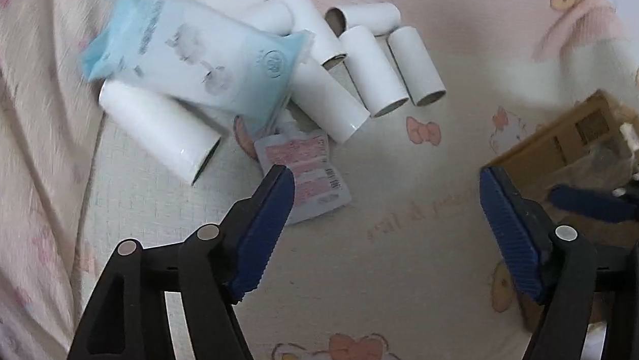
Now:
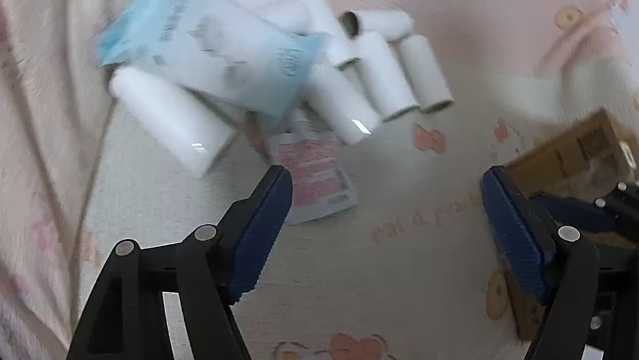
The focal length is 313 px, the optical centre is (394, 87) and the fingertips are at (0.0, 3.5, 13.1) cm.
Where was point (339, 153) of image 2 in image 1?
[328, 152]
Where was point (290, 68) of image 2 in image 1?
[272, 70]
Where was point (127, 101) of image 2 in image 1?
[115, 113]
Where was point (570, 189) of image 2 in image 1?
[572, 177]
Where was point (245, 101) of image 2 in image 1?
[228, 106]
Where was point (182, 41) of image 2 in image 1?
[159, 52]
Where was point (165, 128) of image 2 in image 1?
[152, 138]
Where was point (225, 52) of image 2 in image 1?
[203, 59]
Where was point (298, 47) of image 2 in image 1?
[279, 47]
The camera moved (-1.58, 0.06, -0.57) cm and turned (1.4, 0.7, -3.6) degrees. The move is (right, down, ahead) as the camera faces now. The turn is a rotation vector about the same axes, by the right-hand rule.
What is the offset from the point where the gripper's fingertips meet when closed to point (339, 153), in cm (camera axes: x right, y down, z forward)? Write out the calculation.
In image 1: (328, 152)
Lens distortion: small
Corrected for the turn = (328, 152) rotated by (-1.4, -0.7, 3.6) degrees = (319, 156)
Parallax in x = 319 − 339 = -20 px
Pixels from centre = 319 − 394 = -75 px
Depth = (focal length × move right − pixels from centre × move ahead) ÷ parallax = (313 × (-1.58) − (-75) × (-0.57)) ÷ (-20) = (-494.54 − 42.75) ÷ (-20) = -537.29 ÷ (-20) = 26.9 cm
Right of the camera ≈ -4.9 cm
Down from the camera ≈ 5.9 cm
Offset = (right, down, depth) − fingertips = (-4.9, 5.9, 26.9) − (0.0, 3.5, 13.1) = (-4.9, 2.4, 13.8) cm
Would the fingertips close on that exact spot? no
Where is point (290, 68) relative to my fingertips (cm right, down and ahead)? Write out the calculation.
In image 1: (272, 70)
Lens distortion: too large to triangulate
Depth ≈ 22.8 cm
Right of the camera ≈ -7.9 cm
Down from the camera ≈ -1.4 cm
Offset = (right, down, depth) − fingertips = (-7.9, -1.4, 22.8) − (0.0, 3.5, 13.1) = (-7.9, -4.9, 9.7) cm
Would the fingertips close on that exact spot? no
